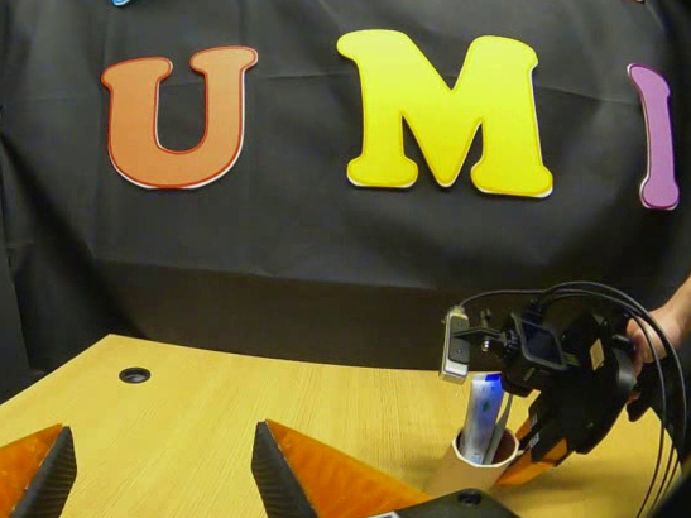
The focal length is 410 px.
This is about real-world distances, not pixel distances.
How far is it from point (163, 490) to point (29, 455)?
32.2cm

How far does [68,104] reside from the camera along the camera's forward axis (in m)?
0.574

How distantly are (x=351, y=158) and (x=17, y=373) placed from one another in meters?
0.848

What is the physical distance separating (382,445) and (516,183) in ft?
1.576

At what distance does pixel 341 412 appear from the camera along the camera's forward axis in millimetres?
530

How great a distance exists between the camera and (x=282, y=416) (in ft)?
1.653

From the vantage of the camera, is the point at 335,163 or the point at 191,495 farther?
the point at 335,163

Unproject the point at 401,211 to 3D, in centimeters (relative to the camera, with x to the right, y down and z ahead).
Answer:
(9.2, -8.3, 64.1)

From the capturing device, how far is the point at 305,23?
586 mm

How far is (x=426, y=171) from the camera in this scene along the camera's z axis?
632mm

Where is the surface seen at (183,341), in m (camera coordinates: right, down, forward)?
(-0.289, 0.175, 0.682)

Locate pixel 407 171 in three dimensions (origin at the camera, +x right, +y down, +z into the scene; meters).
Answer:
(0.106, -0.153, 0.631)

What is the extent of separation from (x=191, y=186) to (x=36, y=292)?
1.378 ft

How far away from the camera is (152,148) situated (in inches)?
24.11

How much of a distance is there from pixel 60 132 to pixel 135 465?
26.14 inches

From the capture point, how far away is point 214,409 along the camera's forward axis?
49.0cm

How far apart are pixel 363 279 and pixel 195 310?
0.971 ft

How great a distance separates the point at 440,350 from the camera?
674 millimetres

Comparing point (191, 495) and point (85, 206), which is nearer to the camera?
point (191, 495)

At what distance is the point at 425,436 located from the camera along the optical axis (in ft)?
1.605
